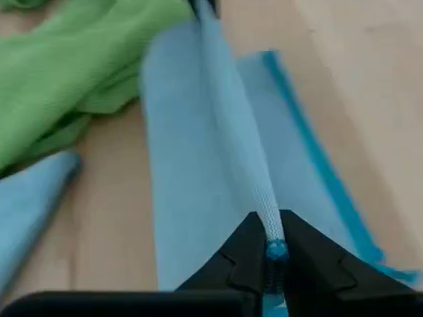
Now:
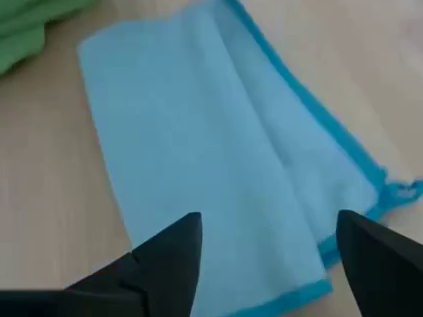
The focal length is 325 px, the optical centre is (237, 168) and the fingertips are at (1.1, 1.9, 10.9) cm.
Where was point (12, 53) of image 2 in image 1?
[123, 96]
